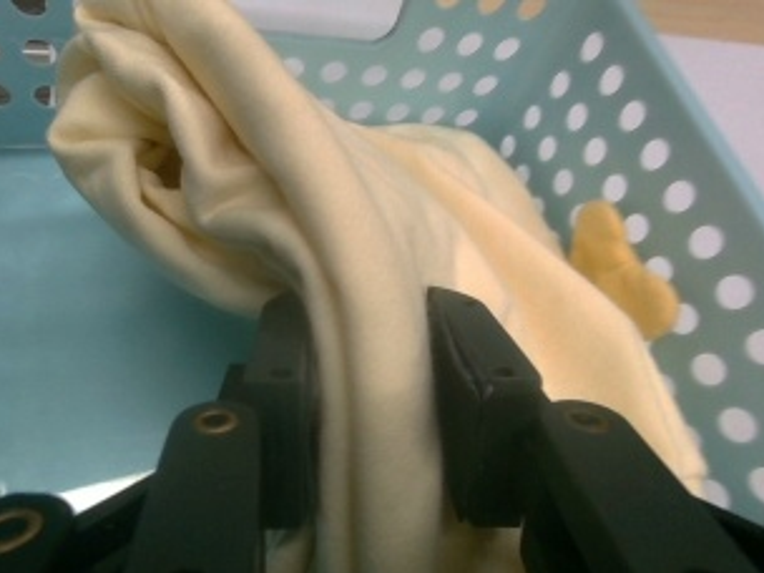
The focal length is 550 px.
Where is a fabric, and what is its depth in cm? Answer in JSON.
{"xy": [604, 257], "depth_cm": 16.7}
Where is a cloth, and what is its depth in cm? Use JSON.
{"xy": [275, 197], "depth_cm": 9.4}
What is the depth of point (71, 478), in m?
0.138
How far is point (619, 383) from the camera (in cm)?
13.1
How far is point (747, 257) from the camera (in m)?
0.133
